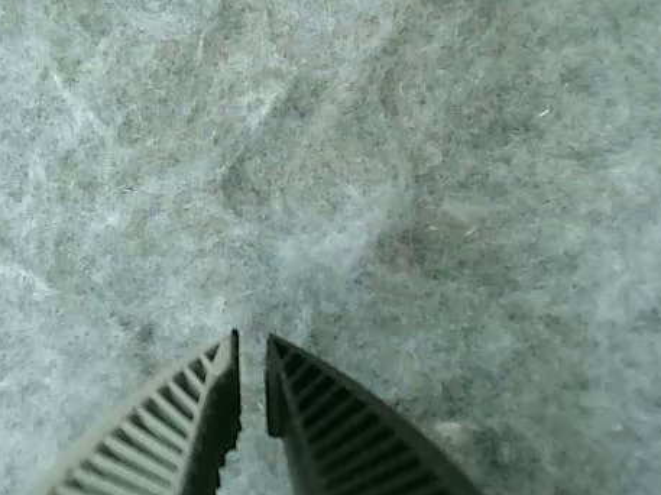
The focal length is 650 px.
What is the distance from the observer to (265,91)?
0.519ft

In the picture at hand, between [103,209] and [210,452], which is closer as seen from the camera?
[210,452]

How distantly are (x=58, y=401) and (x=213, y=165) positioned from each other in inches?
2.55

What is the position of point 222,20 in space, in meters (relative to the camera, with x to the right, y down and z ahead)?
(-0.027, -0.056, 0.164)

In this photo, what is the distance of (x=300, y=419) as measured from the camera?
0.10m

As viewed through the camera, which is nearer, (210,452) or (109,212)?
(210,452)

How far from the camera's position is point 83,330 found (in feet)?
0.49

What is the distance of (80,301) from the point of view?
15.0cm

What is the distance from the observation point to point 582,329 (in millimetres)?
138

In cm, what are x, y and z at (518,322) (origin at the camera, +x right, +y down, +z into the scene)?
(4.0, 1.6, 14.0)

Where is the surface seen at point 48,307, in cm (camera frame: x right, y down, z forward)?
(-6.6, 1.4, 15.1)

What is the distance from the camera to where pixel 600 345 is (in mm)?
137

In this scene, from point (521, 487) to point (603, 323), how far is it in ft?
0.12

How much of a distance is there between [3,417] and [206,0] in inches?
4.37

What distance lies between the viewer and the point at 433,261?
145 millimetres

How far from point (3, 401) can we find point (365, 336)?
8.4 cm

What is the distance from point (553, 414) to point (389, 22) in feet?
0.32

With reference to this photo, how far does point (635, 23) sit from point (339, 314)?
94 millimetres

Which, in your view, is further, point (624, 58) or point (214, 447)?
point (624, 58)

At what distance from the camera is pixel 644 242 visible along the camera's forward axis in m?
0.14

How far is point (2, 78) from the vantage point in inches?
6.54
